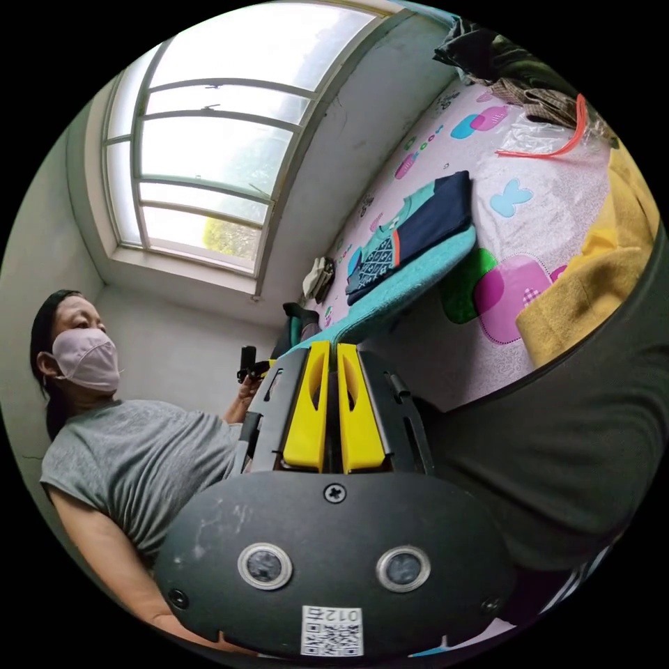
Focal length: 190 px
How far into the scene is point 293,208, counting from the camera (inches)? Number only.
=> 43.6
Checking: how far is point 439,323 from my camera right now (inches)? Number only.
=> 14.5
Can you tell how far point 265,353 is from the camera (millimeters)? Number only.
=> 2378
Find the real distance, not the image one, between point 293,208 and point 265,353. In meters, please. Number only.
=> 1.747
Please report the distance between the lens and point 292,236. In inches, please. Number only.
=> 51.6
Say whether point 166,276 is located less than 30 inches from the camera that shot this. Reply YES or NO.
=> NO
